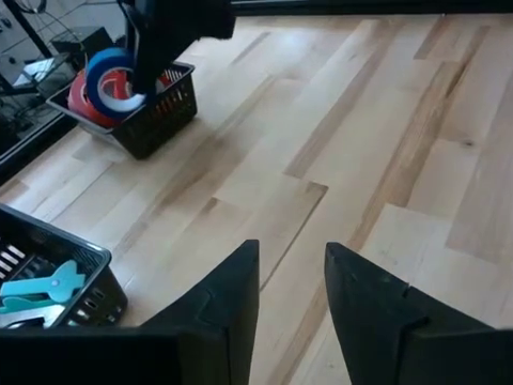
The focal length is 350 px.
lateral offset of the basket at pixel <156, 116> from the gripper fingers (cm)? left: 11.5
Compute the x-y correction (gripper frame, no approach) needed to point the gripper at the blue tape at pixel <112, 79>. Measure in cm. left: 17.1, up: 4.6
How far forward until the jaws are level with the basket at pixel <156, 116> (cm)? 25.3
